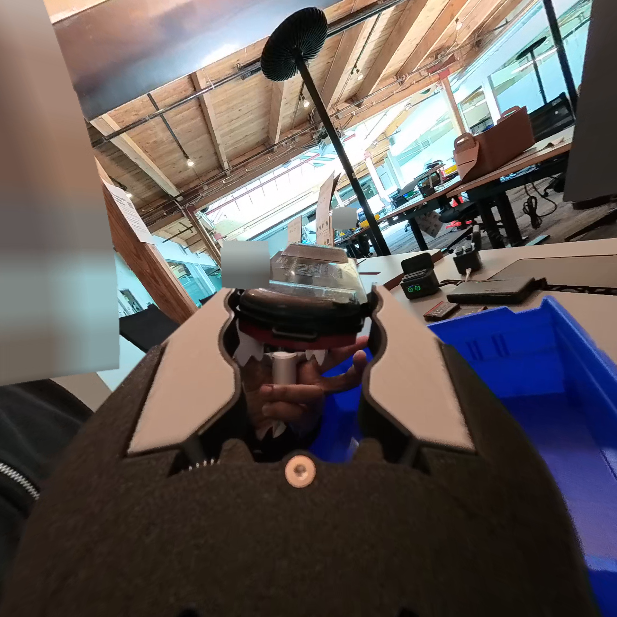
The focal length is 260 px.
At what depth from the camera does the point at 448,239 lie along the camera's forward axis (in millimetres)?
3731

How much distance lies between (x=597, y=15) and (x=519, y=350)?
13.79 inches

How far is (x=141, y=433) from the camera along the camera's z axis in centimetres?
6.3

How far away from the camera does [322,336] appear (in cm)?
11.5

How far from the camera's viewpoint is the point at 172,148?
445.3cm

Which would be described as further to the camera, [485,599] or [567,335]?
[567,335]

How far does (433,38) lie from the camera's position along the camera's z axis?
4.96m

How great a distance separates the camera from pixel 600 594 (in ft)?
0.32

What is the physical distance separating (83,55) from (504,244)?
3.58 metres

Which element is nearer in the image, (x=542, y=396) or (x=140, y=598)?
(x=140, y=598)

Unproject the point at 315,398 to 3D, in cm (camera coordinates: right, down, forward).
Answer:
(0.6, 8.5, 24.3)

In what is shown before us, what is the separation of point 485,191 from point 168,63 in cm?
244.4

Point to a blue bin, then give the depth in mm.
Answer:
(500, 367), 273 mm

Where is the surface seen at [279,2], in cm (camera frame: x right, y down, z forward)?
(-21.6, -230.2, 194.7)

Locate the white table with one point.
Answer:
(377, 267)

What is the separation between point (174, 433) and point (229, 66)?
463.3 centimetres

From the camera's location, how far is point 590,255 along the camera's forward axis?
17.28 inches

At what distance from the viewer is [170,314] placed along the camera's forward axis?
1.82 metres

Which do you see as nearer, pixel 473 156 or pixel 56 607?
pixel 56 607
